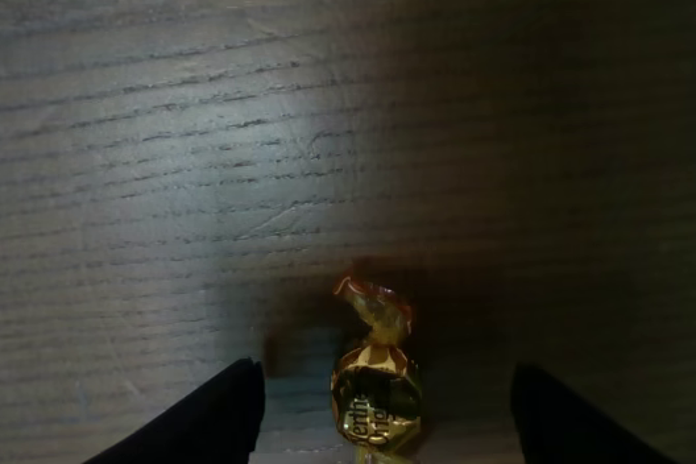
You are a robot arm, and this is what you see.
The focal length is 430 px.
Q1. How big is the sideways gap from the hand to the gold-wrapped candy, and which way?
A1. Left 4 mm

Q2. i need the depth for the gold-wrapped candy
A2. 89 mm

